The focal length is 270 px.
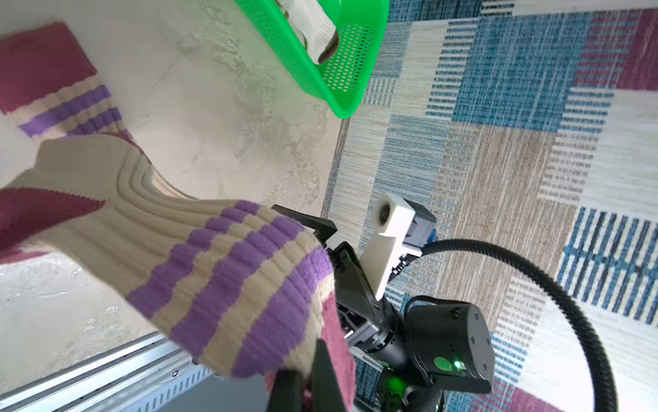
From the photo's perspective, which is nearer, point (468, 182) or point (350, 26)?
point (350, 26)

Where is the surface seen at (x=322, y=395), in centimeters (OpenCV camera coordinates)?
(-0.2, 4.6, 7.1)

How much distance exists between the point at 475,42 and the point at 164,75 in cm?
63.0

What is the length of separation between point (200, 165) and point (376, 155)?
470 millimetres

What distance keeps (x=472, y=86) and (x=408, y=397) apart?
591mm

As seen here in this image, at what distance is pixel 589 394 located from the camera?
0.532m

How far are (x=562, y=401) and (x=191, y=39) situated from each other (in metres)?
0.856

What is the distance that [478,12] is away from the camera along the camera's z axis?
59.9 centimetres

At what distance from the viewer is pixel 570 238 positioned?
53.6 centimetres

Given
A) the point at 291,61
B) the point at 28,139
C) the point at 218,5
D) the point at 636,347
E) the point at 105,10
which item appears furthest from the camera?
the point at 636,347

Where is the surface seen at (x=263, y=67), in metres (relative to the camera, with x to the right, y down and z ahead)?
(-0.104, -0.201, 0.410)

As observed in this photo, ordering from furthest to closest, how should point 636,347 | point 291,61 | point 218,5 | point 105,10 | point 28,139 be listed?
point 636,347 > point 291,61 > point 218,5 > point 105,10 > point 28,139

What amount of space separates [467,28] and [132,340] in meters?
0.825

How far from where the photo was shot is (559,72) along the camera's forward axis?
539 mm

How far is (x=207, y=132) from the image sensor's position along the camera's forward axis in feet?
1.162

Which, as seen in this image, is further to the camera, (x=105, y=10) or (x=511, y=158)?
(x=511, y=158)

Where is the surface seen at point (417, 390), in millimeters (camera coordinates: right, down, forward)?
(91, 177, 282)

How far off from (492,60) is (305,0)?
422 millimetres

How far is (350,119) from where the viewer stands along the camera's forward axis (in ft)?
2.442

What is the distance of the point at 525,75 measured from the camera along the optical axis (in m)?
0.563

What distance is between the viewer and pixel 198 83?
0.327m

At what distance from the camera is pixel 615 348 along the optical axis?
0.509m

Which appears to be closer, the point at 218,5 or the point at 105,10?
the point at 105,10
